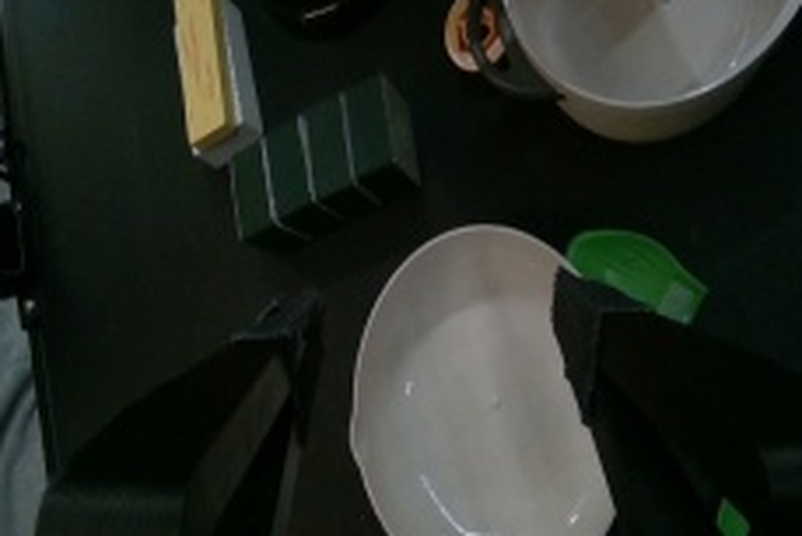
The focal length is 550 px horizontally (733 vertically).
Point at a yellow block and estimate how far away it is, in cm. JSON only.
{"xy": [211, 71], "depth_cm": 31.2}
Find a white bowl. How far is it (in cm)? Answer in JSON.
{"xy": [488, 464], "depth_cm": 25.1}
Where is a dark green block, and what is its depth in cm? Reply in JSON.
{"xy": [330, 162], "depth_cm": 26.8}
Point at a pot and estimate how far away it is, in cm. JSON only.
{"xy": [681, 57], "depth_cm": 25.0}
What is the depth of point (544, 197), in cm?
26.5
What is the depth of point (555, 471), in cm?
24.0
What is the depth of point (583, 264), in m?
0.24
